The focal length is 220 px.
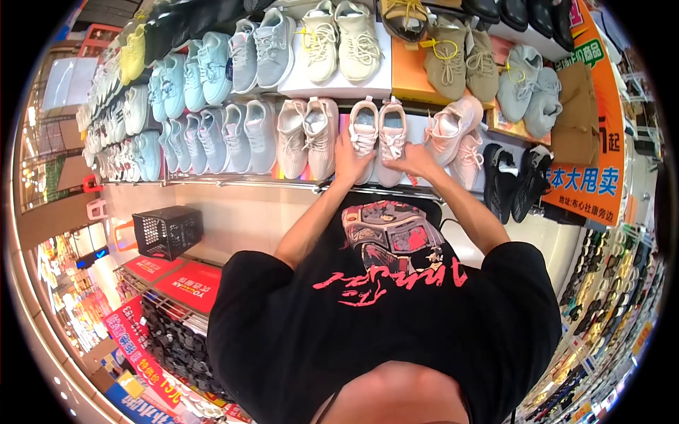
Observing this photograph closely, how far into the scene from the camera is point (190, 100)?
0.504 metres

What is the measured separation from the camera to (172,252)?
135.5 centimetres

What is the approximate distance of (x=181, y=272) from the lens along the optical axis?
1.470 metres

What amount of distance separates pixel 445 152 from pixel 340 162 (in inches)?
10.61

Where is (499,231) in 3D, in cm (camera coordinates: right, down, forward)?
(32.5, 4.1, 35.9)

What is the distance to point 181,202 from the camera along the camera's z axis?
1.817m

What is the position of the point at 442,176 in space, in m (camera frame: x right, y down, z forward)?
(0.224, -0.079, 0.438)

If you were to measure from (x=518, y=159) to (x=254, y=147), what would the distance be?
84.4 cm

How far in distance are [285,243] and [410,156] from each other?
0.352 m

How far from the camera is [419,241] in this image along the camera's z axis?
0.321 metres

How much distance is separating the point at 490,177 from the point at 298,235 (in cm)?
54.6

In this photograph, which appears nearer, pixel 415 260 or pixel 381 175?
pixel 415 260

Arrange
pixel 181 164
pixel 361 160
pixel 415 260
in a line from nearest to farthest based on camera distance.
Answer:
pixel 415 260, pixel 361 160, pixel 181 164

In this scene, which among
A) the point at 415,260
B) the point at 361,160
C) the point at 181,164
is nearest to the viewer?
the point at 415,260

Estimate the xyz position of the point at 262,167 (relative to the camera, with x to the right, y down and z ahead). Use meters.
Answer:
(-0.250, -0.141, 0.650)

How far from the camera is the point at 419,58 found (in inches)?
16.61

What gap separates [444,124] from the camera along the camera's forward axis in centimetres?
41.5

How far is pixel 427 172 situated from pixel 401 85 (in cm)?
22.5

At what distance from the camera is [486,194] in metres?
0.551

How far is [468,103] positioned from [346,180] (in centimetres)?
34.9

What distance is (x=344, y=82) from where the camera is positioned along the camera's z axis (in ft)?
1.538

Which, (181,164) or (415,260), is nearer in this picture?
(415,260)
